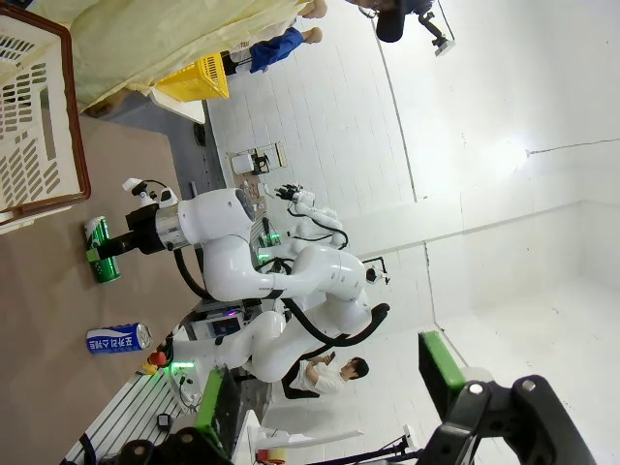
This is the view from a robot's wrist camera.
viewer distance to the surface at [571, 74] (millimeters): 3464
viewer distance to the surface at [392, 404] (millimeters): 3375
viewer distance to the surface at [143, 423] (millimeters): 809
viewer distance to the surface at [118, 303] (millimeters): 697
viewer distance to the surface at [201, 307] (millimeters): 2852
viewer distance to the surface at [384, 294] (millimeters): 4623
